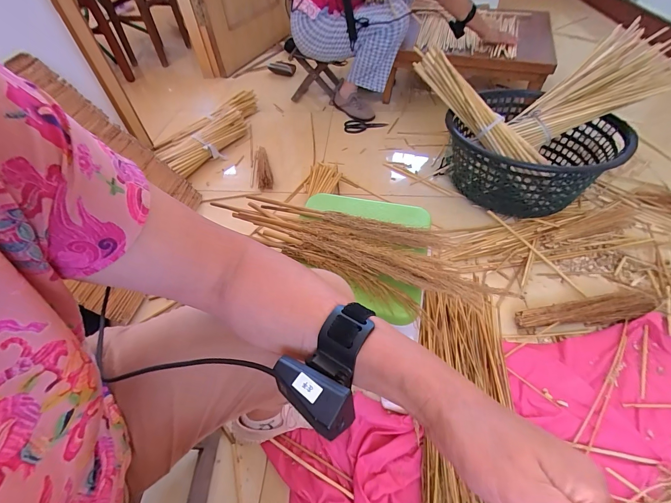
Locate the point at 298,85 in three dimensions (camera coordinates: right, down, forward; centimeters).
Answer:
(-19.8, -90.5, 171.6)

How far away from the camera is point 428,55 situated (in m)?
0.95

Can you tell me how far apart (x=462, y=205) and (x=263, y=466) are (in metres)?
0.93

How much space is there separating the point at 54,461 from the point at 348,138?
1.47 m

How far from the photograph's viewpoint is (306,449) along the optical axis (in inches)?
24.64

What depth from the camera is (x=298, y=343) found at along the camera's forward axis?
0.877 ft

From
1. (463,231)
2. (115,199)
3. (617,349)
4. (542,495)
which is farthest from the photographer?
(463,231)

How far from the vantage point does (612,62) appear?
905 mm

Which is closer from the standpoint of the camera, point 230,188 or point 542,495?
point 542,495

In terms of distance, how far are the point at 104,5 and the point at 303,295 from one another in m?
2.53

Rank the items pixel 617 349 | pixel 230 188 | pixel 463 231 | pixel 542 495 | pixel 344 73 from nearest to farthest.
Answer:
pixel 542 495, pixel 617 349, pixel 463 231, pixel 230 188, pixel 344 73

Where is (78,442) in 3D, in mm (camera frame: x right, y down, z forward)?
(-192, 143, 236)

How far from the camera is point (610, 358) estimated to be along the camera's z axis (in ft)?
2.31

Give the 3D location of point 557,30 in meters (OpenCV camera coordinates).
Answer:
(1.454, -1.446, 2.063)

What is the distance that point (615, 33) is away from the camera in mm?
930

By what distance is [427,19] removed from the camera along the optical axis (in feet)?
4.64

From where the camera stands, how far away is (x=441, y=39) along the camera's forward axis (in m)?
1.30

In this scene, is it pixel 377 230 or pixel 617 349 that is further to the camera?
pixel 617 349

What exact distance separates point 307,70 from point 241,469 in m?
1.67

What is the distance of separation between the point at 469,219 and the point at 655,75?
623 mm

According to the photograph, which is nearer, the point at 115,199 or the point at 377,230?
the point at 115,199

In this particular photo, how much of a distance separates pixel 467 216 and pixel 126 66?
2.04m

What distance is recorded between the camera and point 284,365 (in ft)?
0.83
